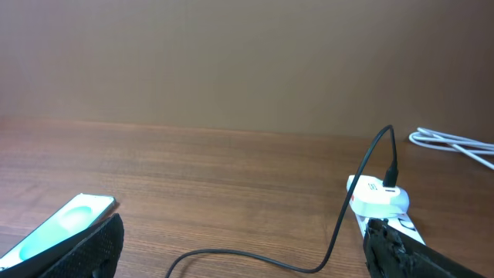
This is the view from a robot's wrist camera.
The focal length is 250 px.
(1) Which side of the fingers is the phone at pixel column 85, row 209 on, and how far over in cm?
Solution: left by 23.4 cm
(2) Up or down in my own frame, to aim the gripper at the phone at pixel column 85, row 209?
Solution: down
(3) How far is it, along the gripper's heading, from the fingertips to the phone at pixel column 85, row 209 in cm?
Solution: approx. 21.3 cm
